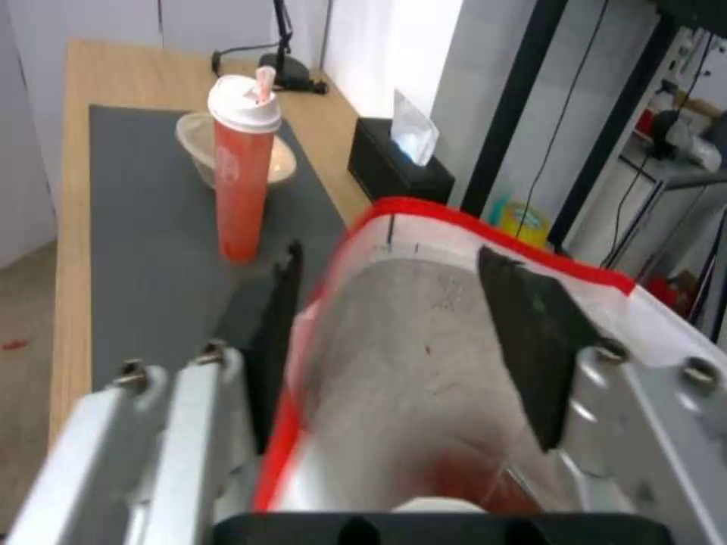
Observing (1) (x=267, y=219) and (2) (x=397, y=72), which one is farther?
(2) (x=397, y=72)

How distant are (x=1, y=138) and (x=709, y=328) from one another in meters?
3.098

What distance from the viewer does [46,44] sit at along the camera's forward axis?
1157mm

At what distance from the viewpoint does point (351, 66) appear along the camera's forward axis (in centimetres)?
108.9

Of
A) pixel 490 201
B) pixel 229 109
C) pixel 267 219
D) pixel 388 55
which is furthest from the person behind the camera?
pixel 490 201

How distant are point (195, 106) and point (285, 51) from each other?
332 millimetres

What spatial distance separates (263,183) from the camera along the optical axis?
1.685 feet

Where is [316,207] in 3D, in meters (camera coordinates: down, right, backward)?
(-0.092, -0.094, -0.717)

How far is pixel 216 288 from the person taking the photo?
0.526 m

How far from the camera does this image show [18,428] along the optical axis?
1.043 m

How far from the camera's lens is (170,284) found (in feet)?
1.671

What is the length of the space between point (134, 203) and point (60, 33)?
37.38 inches

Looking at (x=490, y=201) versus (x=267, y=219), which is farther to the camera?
(x=490, y=201)

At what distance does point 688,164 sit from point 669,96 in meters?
0.296

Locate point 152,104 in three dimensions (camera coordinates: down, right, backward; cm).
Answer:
(-27.3, -46.5, -79.8)

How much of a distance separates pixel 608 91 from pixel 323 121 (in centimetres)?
82.3

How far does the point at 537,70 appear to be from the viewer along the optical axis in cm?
76.8

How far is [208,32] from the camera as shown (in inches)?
53.14

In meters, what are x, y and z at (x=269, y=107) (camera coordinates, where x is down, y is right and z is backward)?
(-0.156, -0.121, -0.464)

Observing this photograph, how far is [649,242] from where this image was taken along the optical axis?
5.983ft

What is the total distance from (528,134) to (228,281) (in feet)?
2.785

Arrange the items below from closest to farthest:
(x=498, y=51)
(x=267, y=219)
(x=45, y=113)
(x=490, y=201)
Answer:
(x=267, y=219)
(x=498, y=51)
(x=490, y=201)
(x=45, y=113)

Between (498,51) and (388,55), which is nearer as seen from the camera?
(498,51)
